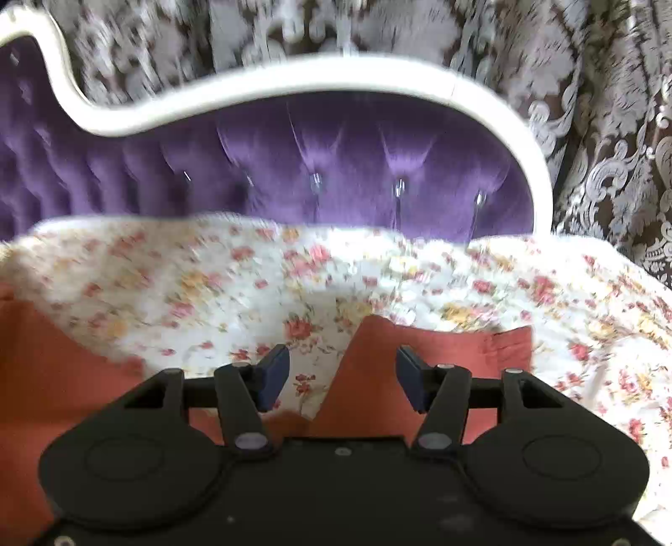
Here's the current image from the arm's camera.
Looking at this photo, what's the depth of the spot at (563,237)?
The spot at (563,237) lies at roughly 35.8 centimeters from the camera.
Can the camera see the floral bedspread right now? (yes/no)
yes
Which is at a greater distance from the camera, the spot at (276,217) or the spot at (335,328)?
Given the spot at (276,217) and the spot at (335,328), the farther one from the lens is the spot at (276,217).
